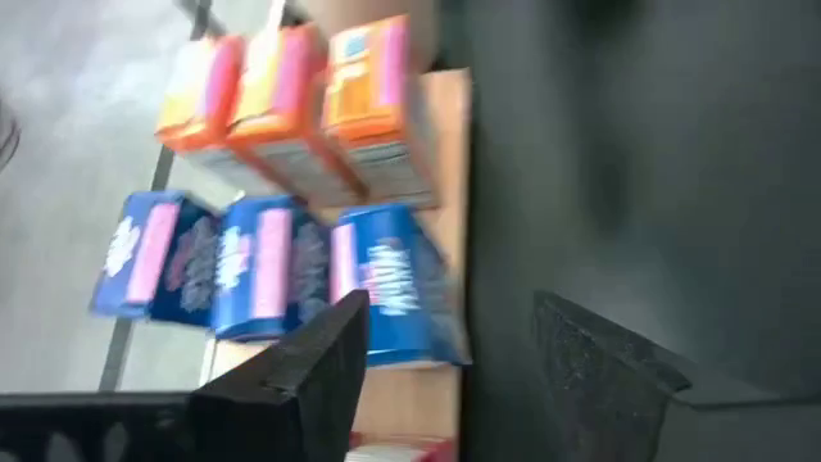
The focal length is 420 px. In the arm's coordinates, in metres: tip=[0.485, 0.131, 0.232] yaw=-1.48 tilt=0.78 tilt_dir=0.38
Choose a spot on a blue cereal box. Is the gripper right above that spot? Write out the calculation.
Blue cereal box: at (155, 284)
Spot straight below the gripper: (513, 371)
Offset right in the image ≈ -0.171 m
Offset up in the image ≈ 0.036 m
Image right, in the arm's axes = (cos(yaw), sin(yaw)) = (cos(-1.48), sin(-1.48)) = (0.091, -0.996)
Image up, in the arm's axes = (-sin(yaw), cos(yaw)) = (0.996, 0.091)
Move = offset right · image right + offset up · image up = -0.171 · (0.091, -0.996) + 0.036 · (0.996, 0.091) = (0.020, 0.174) m
New position = tip + move = (0.485, 0.131) + (0.020, 0.174) = (0.505, 0.305) m
Distance to move = √(0.020² + 0.174²) = 0.175 m
Lined up (within 0.02 m)? 0.175 ≥ 0.02, so no
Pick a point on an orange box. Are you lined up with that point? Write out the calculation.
Orange box: at (275, 135)
Spot straight below the gripper: (513, 371)
Offset right in the image ≈ -0.113 m
Offset up in the image ≈ 0.122 m
Image right, in the arm's axes = (cos(yaw), sin(yaw)) = (cos(-1.48), sin(-1.48)) = (0.091, -0.996)
Image up, in the arm's axes = (-sin(yaw), cos(yaw)) = (0.996, 0.091)
Move = offset right · image right + offset up · image up = -0.113 · (0.091, -0.996) + 0.122 · (0.996, 0.091) = (0.111, 0.124) m
New position = tip + move = (0.485, 0.131) + (0.111, 0.124) = (0.596, 0.255) m
Distance to move = √(0.111² + 0.124²) = 0.166 m
Lined up (within 0.02 m)? 0.166 ≥ 0.02, so no
